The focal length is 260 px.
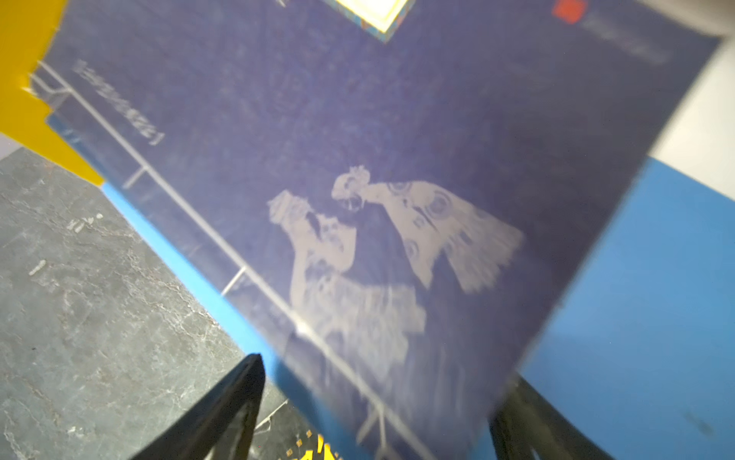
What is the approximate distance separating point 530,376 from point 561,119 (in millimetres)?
93

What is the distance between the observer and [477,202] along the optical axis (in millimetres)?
72

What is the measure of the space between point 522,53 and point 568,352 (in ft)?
0.360

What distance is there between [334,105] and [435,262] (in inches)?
2.22

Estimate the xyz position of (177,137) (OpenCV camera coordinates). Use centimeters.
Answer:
(-6.8, -2.8, 9.0)

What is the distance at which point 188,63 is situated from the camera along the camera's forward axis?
0.311 feet

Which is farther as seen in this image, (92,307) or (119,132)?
(92,307)

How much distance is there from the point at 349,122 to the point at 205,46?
63 mm

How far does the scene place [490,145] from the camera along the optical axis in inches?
2.89

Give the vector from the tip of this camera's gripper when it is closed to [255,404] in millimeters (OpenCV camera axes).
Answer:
(-41, 12, 0)

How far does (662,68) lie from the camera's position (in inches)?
2.54

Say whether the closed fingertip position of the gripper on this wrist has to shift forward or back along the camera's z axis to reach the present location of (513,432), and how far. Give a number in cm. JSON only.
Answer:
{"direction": "back", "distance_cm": 2.4}

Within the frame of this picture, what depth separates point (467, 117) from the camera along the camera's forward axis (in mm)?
76

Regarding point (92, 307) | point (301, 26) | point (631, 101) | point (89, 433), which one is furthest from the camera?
point (92, 307)

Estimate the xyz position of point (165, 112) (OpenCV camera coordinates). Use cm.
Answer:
(-7.4, -3.7, 9.2)

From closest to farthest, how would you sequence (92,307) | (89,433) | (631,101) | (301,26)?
1. (631,101)
2. (301,26)
3. (89,433)
4. (92,307)

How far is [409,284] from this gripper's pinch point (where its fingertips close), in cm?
4.2

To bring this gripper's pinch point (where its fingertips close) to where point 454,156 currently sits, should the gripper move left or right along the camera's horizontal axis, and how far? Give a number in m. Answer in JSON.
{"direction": "right", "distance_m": 0.025}

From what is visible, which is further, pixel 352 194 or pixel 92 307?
pixel 92 307

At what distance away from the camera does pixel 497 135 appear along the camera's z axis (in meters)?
0.073

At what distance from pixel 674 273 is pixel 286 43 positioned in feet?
0.626

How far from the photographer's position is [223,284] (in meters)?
0.081

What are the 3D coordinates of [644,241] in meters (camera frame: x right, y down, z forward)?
(0.133, 0.009, 0.125)

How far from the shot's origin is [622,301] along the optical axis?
0.377 feet

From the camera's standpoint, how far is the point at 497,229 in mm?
70

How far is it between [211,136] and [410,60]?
7.1 centimetres
